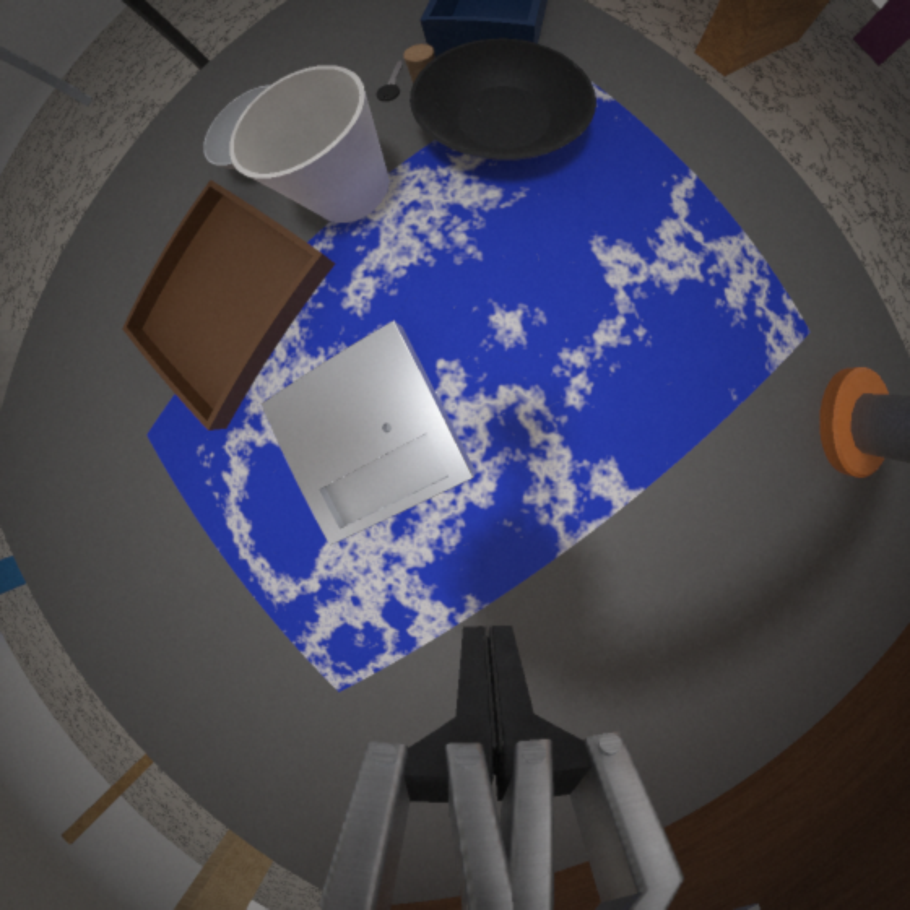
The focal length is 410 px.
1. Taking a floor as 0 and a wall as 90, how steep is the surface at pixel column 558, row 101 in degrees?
38 degrees
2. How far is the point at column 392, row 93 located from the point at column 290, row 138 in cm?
10.7cm
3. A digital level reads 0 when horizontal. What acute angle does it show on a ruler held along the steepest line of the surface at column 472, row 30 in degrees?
90 degrees
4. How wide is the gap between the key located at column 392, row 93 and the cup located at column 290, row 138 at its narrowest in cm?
6.1cm
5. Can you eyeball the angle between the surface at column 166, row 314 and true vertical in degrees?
90 degrees
